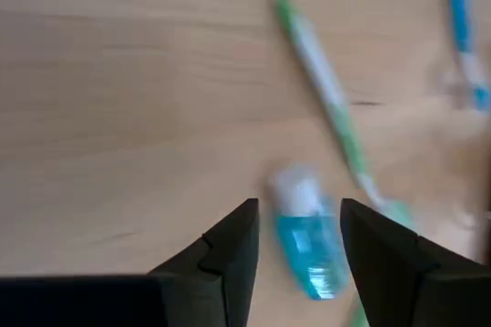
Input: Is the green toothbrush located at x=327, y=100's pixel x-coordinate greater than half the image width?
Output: yes
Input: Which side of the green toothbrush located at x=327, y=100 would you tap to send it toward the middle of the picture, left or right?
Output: right
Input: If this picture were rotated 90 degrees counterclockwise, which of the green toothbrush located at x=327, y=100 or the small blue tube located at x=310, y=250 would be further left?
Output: the green toothbrush
